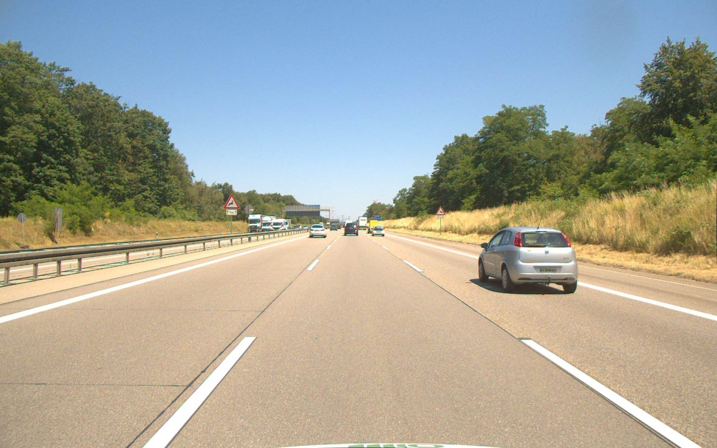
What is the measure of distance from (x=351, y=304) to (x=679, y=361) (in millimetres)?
6026

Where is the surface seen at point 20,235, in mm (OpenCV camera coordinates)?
(-30021, 1235, 52653)

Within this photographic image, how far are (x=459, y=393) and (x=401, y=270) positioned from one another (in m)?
14.7

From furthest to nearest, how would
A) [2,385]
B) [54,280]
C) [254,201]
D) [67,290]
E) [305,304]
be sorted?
[254,201], [54,280], [67,290], [305,304], [2,385]

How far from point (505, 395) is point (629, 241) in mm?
23150

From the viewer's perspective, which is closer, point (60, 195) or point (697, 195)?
point (697, 195)

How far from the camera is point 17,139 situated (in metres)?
73.1

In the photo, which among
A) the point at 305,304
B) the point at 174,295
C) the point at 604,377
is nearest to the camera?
the point at 604,377

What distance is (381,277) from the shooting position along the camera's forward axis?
17265 millimetres

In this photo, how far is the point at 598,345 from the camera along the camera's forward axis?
304 inches

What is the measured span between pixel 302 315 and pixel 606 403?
566 centimetres

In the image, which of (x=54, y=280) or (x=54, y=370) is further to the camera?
(x=54, y=280)

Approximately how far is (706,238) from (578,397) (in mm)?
18294

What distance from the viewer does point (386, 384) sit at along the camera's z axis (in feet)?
18.8

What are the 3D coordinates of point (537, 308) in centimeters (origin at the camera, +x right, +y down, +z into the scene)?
(324, 157, 1128)

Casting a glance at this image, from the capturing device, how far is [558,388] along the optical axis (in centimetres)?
569

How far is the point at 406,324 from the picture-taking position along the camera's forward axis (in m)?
9.22

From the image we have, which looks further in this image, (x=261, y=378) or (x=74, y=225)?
(x=74, y=225)

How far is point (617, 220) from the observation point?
2733 centimetres

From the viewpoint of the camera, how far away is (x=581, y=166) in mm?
76974

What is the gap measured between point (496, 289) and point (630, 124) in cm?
5214

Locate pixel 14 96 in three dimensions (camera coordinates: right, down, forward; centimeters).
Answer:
(-4426, -1499, 7618)

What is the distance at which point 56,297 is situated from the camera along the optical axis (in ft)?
39.2
